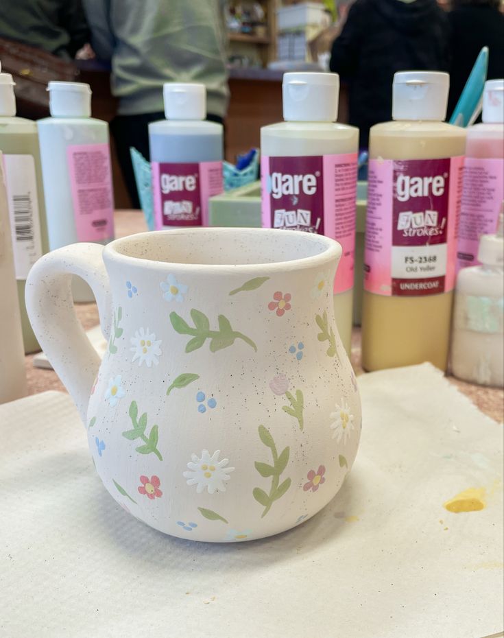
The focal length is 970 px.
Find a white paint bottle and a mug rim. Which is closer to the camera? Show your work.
White paint bottle: at (411, 226), depth: about 55.3 cm
Mug rim: at (223, 267), depth: about 37.8 cm
Comparison: 37.8 < 55.3
Closer: mug rim
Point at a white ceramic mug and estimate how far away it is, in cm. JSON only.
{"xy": [207, 374], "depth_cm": 39.1}
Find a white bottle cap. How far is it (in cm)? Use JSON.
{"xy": [310, 97], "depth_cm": 53.2}
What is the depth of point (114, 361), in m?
0.409
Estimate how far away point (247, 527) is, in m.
0.399
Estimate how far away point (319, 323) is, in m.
0.409
